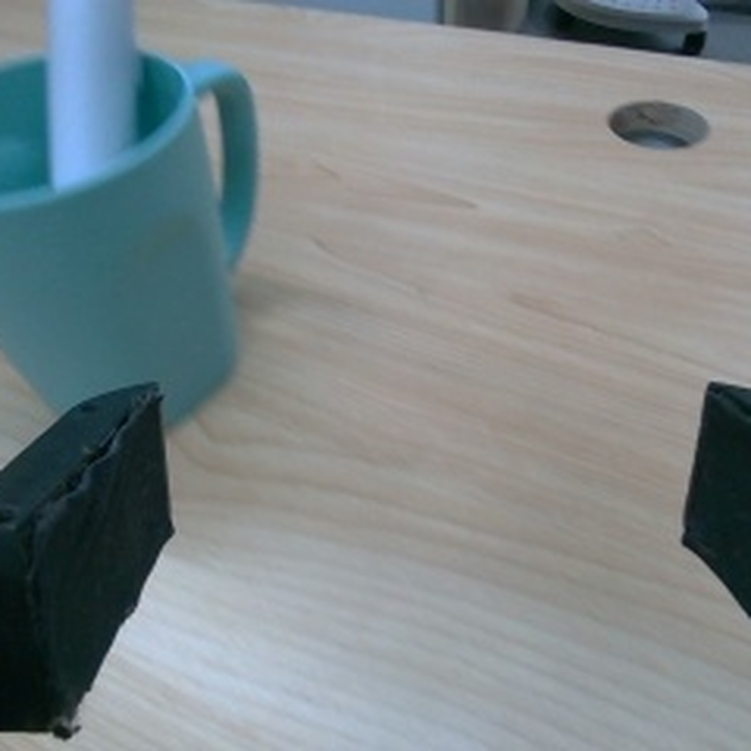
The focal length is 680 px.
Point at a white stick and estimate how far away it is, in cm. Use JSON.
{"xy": [107, 79], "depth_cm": 19.4}
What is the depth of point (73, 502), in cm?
6.9
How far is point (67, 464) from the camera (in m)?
0.073
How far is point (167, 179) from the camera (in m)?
0.181
